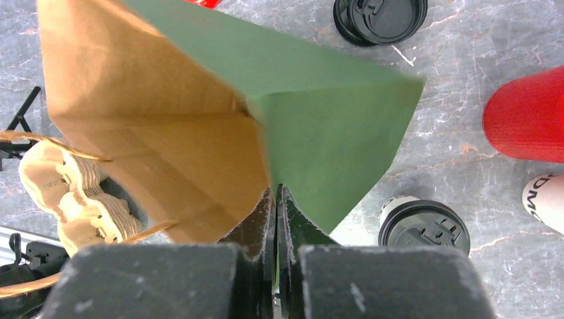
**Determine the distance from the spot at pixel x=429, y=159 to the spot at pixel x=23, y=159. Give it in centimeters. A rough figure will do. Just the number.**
61

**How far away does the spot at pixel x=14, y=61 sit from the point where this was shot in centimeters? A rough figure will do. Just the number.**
52

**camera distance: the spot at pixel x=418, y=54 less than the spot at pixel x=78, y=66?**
nope

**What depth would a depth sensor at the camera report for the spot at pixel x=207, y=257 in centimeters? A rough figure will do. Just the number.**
3

